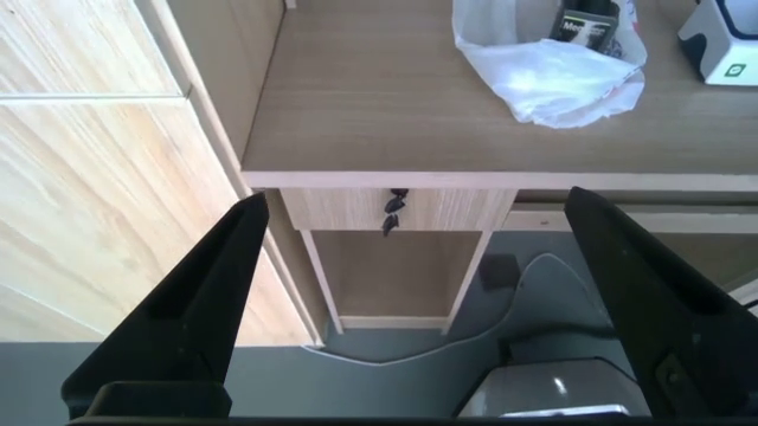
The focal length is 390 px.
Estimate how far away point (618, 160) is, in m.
0.429
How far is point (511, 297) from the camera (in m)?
1.076
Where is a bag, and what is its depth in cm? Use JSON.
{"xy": [564, 86], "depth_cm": 41.4}
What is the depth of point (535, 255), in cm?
114.5
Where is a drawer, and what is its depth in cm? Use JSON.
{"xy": [325, 208], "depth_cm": 49.4}
